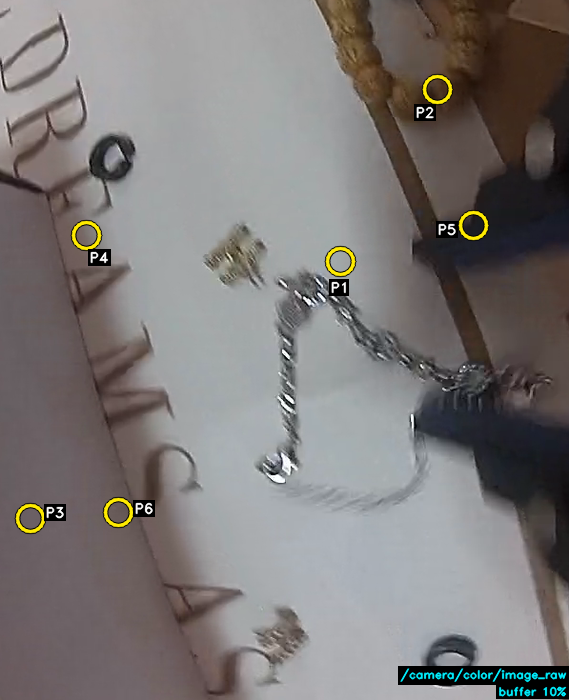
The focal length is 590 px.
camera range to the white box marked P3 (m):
0.111
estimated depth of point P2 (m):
0.124
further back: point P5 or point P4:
point P4
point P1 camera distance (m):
0.134
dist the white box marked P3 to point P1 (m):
0.090
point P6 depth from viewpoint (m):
0.143
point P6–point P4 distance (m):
0.075
